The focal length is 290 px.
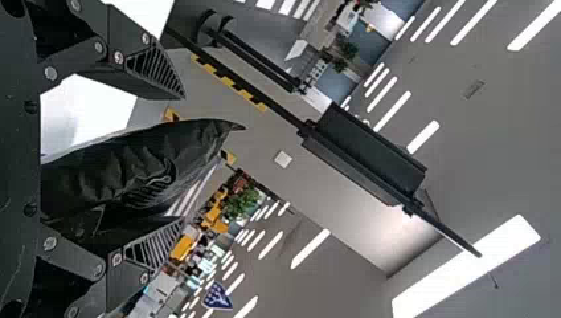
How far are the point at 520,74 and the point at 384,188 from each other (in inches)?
98.01

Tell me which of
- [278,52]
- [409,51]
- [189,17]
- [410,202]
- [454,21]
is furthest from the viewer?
[409,51]

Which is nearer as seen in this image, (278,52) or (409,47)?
(278,52)

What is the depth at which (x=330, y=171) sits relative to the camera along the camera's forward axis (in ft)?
8.086

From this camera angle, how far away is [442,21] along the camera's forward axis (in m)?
7.063

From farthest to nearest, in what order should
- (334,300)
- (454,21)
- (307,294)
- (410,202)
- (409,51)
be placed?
(409,51)
(454,21)
(307,294)
(334,300)
(410,202)

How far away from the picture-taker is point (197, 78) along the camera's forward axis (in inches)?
95.02

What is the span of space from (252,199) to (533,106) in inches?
362.36

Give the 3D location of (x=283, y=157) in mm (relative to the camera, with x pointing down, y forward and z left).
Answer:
(-4, 2512, -23)

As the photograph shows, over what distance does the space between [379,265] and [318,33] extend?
16.881 feet

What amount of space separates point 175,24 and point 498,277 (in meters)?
2.629

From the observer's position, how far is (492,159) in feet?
8.251

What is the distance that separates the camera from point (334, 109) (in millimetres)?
1662

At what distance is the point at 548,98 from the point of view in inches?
93.94

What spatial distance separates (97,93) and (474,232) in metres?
2.574

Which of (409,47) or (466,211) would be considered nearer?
(466,211)

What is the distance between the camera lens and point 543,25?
311.7 centimetres

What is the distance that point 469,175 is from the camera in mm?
2665

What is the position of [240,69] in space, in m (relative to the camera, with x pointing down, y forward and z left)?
(-0.761, 2.477, 0.355)

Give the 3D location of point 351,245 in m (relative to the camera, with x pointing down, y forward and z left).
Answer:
(0.836, 2.703, -0.662)

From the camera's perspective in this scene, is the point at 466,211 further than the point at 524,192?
Yes

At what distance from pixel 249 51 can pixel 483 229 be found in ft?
7.691

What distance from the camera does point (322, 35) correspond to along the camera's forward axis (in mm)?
6272
